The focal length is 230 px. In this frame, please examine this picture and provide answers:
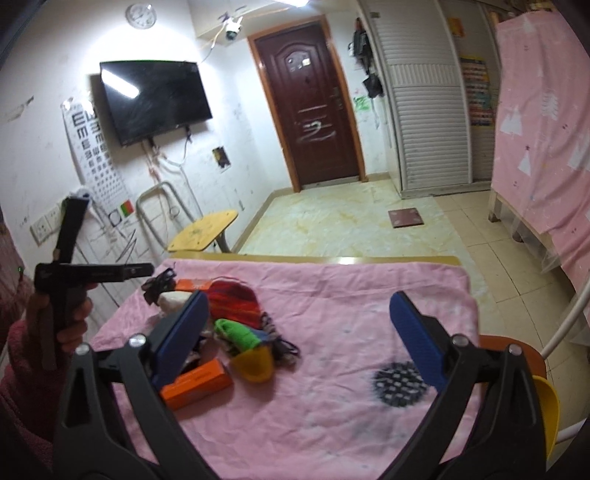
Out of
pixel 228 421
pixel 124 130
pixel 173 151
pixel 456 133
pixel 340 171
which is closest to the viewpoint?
pixel 228 421

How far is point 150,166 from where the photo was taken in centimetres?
109.7

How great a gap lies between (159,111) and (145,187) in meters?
0.495

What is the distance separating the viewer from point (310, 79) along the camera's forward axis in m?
2.127

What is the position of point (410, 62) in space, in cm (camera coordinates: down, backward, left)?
(-140.5, -130.6, -92.4)

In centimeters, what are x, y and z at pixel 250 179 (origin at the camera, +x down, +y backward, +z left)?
(-57.5, -236.8, 51.7)

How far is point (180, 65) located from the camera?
3.827 ft

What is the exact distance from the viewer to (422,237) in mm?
1459

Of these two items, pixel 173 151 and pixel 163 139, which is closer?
pixel 163 139

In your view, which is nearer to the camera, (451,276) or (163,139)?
(451,276)

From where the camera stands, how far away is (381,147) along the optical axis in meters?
2.330

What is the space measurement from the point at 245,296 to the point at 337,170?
2553mm

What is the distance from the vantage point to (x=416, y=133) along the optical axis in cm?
163.5

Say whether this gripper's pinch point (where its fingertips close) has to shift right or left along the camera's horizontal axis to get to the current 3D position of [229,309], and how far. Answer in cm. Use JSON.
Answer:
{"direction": "left", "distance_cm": 8.4}

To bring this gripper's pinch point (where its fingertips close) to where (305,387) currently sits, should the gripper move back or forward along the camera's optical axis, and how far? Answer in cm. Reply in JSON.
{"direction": "forward", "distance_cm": 5.0}

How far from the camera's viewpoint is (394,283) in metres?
0.252

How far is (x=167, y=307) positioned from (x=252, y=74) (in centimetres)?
270.9

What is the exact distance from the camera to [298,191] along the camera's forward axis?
2806 millimetres

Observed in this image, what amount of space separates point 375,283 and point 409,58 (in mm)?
1992

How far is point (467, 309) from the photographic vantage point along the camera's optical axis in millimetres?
188

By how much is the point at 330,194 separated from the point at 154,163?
6.062 ft

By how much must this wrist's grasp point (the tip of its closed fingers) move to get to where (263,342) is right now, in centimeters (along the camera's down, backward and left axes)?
(6.9, -7.0, 3.6)

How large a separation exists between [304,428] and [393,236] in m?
1.580

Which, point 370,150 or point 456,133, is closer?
point 456,133

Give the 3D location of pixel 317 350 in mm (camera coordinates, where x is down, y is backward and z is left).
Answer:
(121, -213, -19)

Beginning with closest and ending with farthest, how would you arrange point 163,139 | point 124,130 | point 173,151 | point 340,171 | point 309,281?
point 309,281 < point 124,130 < point 163,139 < point 173,151 < point 340,171

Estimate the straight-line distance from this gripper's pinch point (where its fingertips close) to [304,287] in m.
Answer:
0.171
